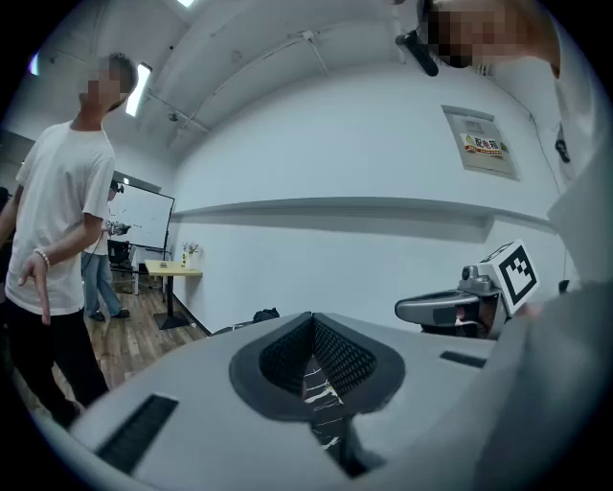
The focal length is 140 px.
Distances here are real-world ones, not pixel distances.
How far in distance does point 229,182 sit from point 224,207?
0.25 m

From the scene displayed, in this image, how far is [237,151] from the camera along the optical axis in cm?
129.9

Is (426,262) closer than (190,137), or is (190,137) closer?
(426,262)

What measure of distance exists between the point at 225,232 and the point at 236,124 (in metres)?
1.50

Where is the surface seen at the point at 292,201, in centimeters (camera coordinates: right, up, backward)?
(-10.6, 27.4, -93.2)

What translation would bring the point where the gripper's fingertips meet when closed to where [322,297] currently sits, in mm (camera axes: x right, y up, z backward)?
(78, -290, -762)

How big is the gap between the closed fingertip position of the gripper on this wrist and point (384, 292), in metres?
0.78

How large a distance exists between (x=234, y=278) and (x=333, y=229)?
99.4 centimetres

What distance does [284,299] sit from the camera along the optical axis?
98.0 centimetres

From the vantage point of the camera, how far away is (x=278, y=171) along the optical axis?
97.4 cm

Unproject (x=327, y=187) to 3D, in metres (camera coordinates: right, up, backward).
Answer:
(0.105, 0.317, -0.788)

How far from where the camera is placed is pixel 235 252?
126.3 centimetres

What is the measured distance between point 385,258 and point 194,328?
2.14 metres

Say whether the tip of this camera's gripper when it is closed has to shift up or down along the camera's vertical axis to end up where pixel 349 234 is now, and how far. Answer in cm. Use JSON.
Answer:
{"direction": "up", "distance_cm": 10.7}

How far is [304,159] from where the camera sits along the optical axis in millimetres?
890

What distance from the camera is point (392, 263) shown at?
737 millimetres

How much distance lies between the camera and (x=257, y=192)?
3.385 feet

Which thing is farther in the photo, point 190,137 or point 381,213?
point 190,137

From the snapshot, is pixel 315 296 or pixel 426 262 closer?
pixel 426 262

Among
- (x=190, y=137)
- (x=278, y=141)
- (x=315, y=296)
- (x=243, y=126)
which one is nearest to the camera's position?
(x=315, y=296)

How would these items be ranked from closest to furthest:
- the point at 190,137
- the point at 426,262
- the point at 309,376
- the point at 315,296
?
the point at 309,376 → the point at 426,262 → the point at 315,296 → the point at 190,137

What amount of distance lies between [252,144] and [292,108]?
513mm

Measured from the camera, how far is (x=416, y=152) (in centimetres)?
59.6

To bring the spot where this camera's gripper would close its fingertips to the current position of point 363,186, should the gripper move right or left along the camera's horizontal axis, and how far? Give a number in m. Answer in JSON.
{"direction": "right", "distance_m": 0.279}

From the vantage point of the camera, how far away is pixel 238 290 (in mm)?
1183

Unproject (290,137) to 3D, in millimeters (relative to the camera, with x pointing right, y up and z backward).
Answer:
(-141, 831, -985)

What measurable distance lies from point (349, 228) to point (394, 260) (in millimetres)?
322
